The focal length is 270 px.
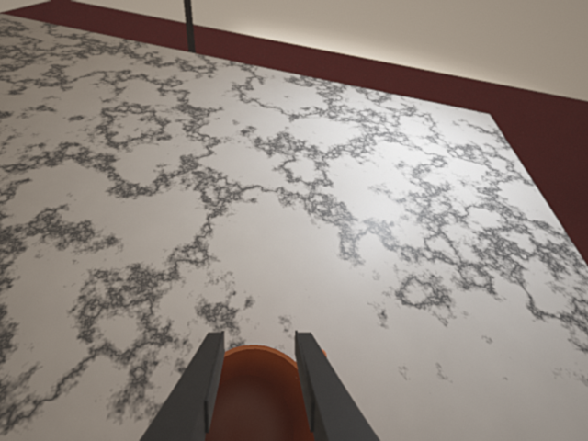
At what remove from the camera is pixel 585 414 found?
314 mm

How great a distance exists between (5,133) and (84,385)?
0.488 m

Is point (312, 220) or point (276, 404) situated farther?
point (312, 220)

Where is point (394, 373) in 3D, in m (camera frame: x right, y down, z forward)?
(0.105, 0.163, 0.298)

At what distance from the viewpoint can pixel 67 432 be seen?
205mm

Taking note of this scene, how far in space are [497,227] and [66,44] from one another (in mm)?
1137

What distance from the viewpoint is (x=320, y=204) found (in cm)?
44.7

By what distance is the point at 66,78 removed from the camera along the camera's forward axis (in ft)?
1.876

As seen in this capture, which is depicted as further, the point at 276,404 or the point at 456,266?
the point at 456,266

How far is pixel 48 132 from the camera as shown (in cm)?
44.0

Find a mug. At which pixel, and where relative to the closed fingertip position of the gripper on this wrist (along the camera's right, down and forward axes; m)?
(259, 398), offset (-0.019, 0.118, 0.139)

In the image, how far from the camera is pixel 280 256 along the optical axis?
14.36 inches

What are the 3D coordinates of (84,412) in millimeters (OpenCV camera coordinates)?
(-188, 172, 216)

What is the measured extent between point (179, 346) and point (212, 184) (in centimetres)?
25.5

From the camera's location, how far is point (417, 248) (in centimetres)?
42.3

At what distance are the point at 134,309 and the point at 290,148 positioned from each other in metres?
0.396

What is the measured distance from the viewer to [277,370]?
0.221m
